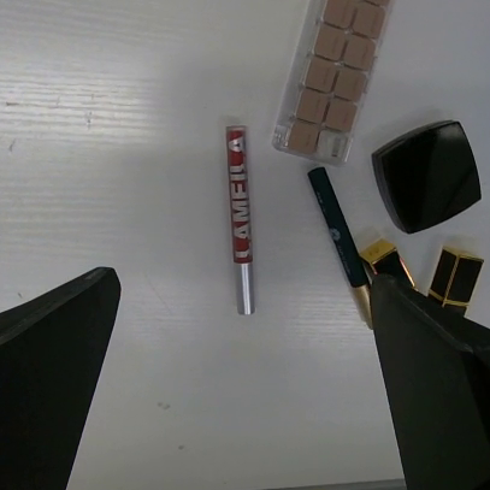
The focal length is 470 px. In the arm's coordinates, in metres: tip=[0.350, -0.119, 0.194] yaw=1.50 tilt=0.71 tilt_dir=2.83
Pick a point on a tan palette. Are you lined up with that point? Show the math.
Tan palette: at (344, 28)
Spot straight below the gripper: (199, 201)
Offset right in the picture ≈ 0.093 m
Offset up in the picture ≈ 0.114 m
Picture right, in the arm's axes = (cos(yaw), sin(yaw)) = (cos(1.50), sin(1.50)) = (0.071, 0.997)
Picture up, in the arm's axes = (-sin(yaw), cos(yaw)) = (-0.997, 0.071)
Move = offset right × picture right + offset up × picture up = 0.093 × (0.071, 0.997) + 0.114 × (-0.997, 0.071) = (-0.107, 0.101) m
New position = tip + move = (0.350, -0.119) + (-0.107, 0.101) = (0.243, -0.018) m
Length of the move = √((-0.107)² + 0.101²) = 0.147 m
Lined up (within 0.02 m)? 0.147 ≥ 0.02, so no
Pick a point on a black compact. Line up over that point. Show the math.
Black compact: at (426, 176)
Spot straight below the gripper: (199, 201)
Offset right in the picture ≈ 0.156 m
Offset up in the picture ≈ 0.018 m
Picture right, in the arm's axes = (cos(yaw), sin(yaw)) = (cos(1.50), sin(1.50)) = (0.071, 0.997)
Picture up, in the arm's axes = (-sin(yaw), cos(yaw)) = (-0.997, 0.071)
Move = offset right × picture right + offset up × picture up = 0.156 × (0.071, 0.997) + 0.018 × (-0.997, 0.071) = (-0.007, 0.157) m
New position = tip + move = (0.350, -0.119) + (-0.007, 0.157) = (0.343, 0.038) m
Length of the move = √((-0.007)² + 0.157²) = 0.157 m
Lined up to begin with (within 0.02 m)? 0.157 ≥ 0.02, so no
